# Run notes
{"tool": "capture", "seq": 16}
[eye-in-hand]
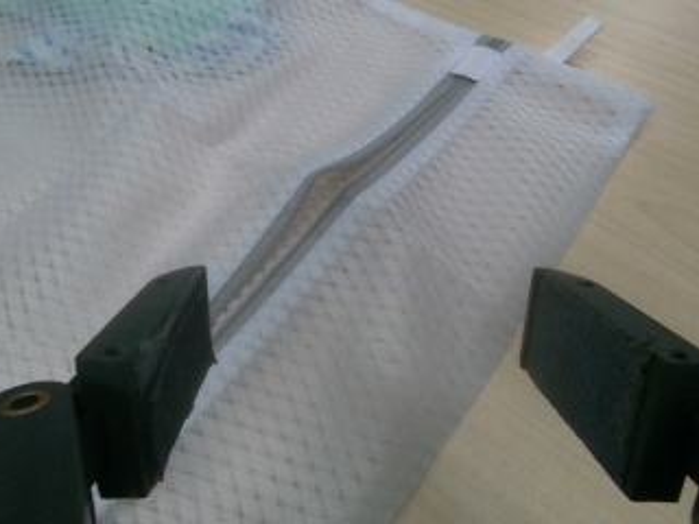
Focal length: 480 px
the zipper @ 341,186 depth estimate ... 19.6 cm
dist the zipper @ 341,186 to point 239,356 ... 8.1 cm
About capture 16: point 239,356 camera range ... 16.0 cm
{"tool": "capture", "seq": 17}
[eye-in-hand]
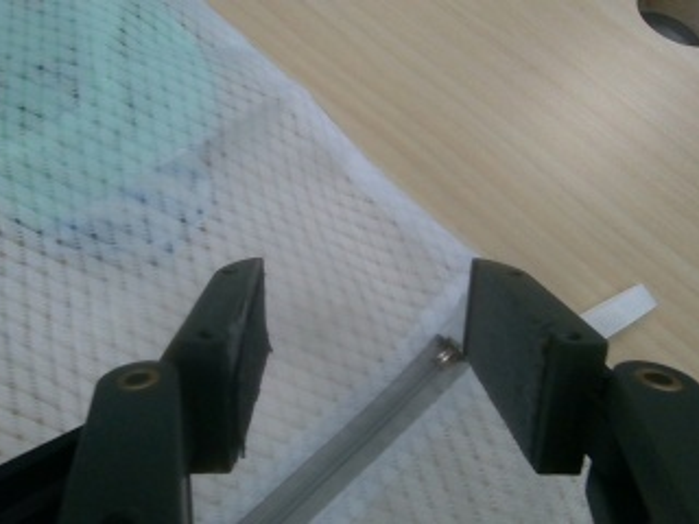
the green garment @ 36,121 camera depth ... 16.7 cm
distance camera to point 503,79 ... 21.4 cm
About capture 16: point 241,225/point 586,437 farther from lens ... Point 241,225
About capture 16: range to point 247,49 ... 23.9 cm
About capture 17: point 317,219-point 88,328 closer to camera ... Point 88,328
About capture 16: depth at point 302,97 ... 22.6 cm
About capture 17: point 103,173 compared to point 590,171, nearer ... Point 103,173
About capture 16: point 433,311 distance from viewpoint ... 16.7 cm
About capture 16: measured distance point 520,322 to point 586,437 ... 8.5 cm
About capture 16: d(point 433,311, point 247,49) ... 16.6 cm
